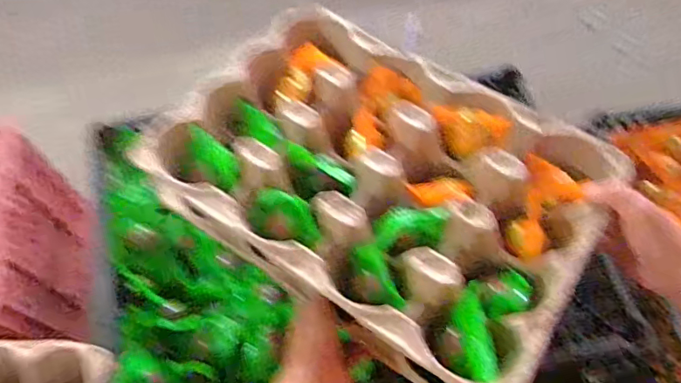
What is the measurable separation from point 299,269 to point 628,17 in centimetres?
105.2

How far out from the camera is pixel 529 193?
47.1 centimetres

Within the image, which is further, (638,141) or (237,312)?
(638,141)

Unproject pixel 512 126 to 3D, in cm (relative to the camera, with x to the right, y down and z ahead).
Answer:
(17.0, -6.5, 50.9)

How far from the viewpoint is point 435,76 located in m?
0.539

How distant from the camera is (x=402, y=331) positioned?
0.407 metres

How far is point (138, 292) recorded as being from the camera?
25.88 inches

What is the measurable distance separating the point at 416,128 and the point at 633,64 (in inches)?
34.75

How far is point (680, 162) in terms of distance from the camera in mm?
749

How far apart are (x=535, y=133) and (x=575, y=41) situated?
38.08 inches

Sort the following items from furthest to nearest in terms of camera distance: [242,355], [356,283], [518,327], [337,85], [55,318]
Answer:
[55,318], [242,355], [337,85], [356,283], [518,327]

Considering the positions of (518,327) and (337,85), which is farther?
(337,85)

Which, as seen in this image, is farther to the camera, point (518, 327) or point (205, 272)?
point (205, 272)

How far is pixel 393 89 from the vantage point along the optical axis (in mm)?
568

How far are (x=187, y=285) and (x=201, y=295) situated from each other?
23mm

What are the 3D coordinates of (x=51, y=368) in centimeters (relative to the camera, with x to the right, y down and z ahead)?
(-28.8, 17.8, 53.8)

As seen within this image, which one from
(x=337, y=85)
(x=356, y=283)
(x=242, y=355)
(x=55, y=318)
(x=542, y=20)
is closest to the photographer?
(x=356, y=283)

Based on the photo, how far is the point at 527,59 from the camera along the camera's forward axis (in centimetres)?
147.4

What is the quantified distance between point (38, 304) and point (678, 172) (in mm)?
908

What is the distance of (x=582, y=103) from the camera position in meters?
1.352

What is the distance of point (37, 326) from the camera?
0.678 metres

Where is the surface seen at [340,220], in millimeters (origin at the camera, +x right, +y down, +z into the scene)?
(1, 26, 463)

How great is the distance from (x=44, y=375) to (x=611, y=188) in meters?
0.574
